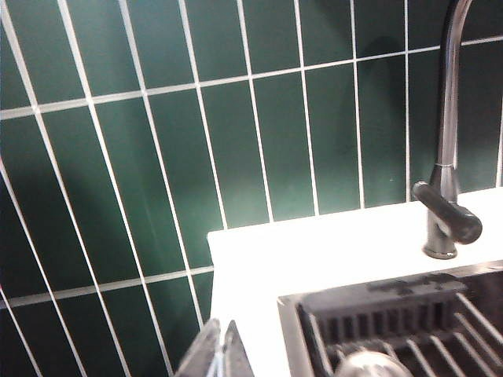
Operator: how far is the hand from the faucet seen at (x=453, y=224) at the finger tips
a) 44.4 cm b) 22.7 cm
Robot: a)
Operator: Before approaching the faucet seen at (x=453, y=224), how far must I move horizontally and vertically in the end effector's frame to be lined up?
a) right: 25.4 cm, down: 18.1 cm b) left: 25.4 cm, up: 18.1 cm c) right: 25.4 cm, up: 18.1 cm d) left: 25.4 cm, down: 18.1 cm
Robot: a)
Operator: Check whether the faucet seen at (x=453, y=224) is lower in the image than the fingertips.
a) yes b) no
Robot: b)
